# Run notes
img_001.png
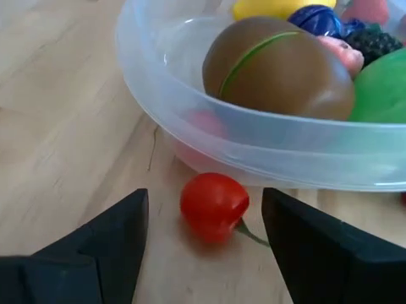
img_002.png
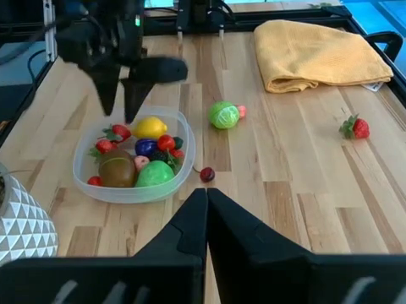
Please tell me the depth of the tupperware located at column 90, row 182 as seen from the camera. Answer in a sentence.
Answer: It's 377 millimetres away.
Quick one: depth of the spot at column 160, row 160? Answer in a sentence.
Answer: The camera is 376 millimetres from the spot at column 160, row 160.
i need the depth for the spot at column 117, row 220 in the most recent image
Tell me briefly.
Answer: 364 millimetres from the camera.
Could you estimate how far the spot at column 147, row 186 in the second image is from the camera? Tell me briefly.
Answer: 362 millimetres or so.
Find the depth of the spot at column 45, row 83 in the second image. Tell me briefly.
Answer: Roughly 575 millimetres from the viewpoint.
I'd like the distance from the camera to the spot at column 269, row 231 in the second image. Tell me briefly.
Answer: Somewhere near 71 millimetres.
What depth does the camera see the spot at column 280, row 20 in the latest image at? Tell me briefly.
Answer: Maybe 663 millimetres.
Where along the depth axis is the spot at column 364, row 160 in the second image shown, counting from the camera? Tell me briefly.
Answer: Around 431 millimetres.
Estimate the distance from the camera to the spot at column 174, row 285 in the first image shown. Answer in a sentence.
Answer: Its depth is about 96 millimetres.
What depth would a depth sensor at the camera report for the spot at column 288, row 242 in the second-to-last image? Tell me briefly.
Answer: Around 86 millimetres.
